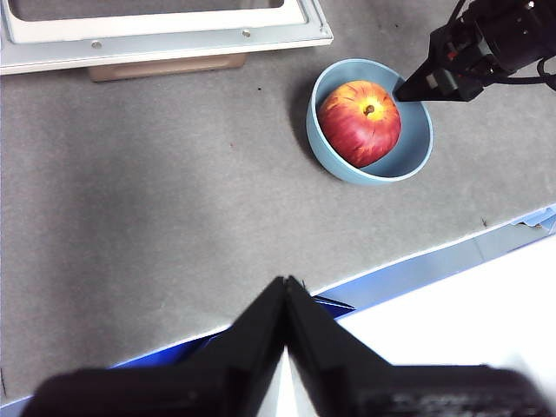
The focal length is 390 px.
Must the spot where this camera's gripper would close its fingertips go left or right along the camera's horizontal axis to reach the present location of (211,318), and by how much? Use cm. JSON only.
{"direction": "left", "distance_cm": 5.8}

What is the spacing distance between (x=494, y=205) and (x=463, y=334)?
142 millimetres

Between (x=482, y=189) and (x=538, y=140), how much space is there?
0.401 ft

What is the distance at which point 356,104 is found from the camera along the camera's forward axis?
325 mm

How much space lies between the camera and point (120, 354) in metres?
0.281

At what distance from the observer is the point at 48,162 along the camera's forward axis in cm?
30.2

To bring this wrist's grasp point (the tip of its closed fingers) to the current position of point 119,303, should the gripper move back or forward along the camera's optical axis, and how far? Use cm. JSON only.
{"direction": "forward", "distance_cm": 16.7}

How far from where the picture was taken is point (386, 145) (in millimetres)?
331

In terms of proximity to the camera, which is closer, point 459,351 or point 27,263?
point 27,263

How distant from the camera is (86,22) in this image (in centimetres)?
29.7

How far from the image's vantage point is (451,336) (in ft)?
1.310

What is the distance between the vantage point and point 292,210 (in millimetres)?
355

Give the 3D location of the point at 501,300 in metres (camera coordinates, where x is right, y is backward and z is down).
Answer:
(0.237, -0.432, 0.099)

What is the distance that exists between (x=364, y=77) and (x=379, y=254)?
0.165 m

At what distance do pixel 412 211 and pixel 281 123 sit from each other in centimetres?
15.7

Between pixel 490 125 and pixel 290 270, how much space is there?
306mm

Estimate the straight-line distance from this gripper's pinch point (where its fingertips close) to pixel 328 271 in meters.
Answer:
0.231

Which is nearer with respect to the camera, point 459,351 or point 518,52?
point 518,52

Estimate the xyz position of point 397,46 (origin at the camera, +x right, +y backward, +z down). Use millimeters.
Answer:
(129, -452, -186)

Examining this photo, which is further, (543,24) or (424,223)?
(424,223)

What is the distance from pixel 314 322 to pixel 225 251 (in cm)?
23.6

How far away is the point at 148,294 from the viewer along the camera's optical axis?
0.298 metres

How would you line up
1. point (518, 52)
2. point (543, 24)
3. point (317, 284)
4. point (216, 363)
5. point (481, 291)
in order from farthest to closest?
1. point (481, 291)
2. point (317, 284)
3. point (518, 52)
4. point (543, 24)
5. point (216, 363)

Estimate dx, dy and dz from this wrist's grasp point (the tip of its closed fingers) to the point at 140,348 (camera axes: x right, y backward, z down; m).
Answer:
(-0.105, -0.163, 0.071)

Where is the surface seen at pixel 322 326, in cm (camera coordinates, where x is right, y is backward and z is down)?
(0.9, -9.5, 2.8)

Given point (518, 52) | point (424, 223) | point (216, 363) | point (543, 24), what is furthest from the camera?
point (424, 223)

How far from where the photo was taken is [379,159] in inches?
13.49
